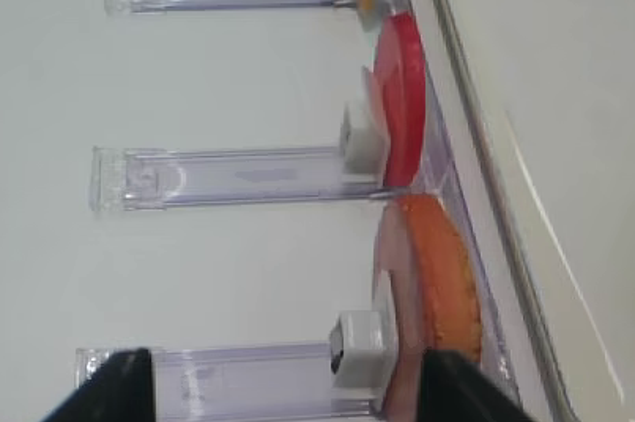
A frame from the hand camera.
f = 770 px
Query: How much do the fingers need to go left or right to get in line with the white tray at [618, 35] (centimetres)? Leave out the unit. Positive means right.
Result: 20.5
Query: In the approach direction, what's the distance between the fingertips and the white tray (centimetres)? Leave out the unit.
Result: 36.9
